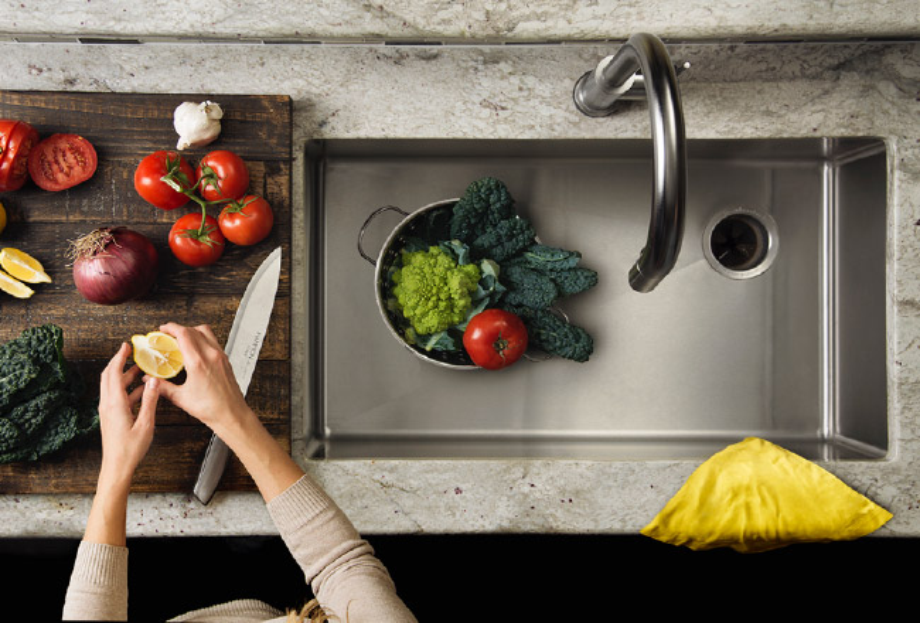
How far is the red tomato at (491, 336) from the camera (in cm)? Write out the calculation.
Edges: (462, 339), (528, 339)
Actual size ≈ 10.7 cm
Size in pixels = 528 - 462 = 66 px
Focal length ≈ 570 px
Depth = focal length · actual size / size in pixels = 570 · 10.7 / 66 = 92.4 cm
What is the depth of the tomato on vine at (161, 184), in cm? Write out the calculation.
Edges: (133, 180), (195, 181)
Actual size ≈ 8.9 cm
Size in pixels = √((195 - 133)² + (181 - 180)²) = 62 px
Depth = focal length · actual size / size in pixels = 570 · 8.9 / 62 = 81.8 cm
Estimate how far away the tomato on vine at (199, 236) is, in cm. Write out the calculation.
Edges: (168, 240), (225, 240)
Actual size ≈ 8.4 cm
Size in pixels = 225 - 168 = 57 px
Depth = focal length · actual size / size in pixels = 570 · 8.4 / 57 = 84.0 cm
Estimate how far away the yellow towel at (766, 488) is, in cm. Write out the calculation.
Edges: (653, 517), (892, 516)
Actual size ≈ 37.3 cm
Size in pixels = √((892 - 653)² + (517 - 516)²) = 239 px
Depth = focal length · actual size / size in pixels = 570 · 37.3 / 239 = 89.0 cm
